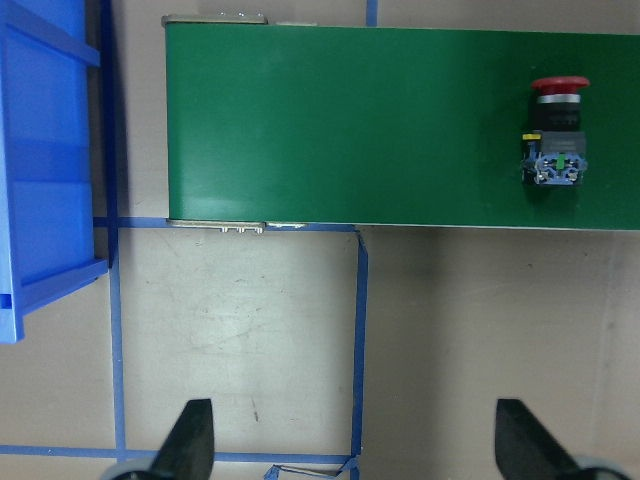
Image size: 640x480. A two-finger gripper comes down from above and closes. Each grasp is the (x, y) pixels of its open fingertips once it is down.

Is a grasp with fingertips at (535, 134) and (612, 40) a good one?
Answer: No

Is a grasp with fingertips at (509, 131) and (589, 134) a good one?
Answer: Yes

